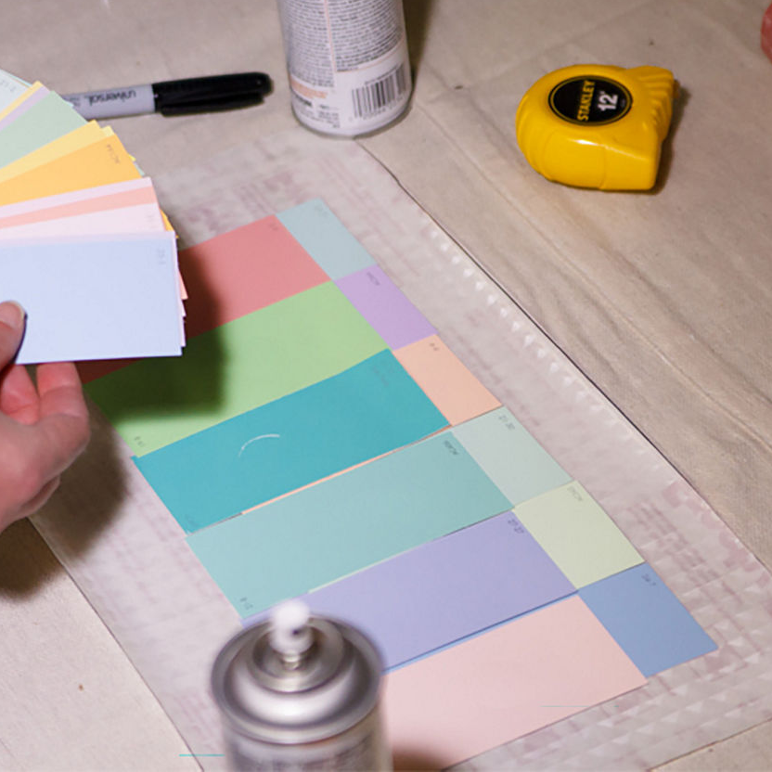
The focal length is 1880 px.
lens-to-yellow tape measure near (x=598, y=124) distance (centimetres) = 90.1
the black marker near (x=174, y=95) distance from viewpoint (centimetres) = 98.5
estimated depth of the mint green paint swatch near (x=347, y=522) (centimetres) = 80.4
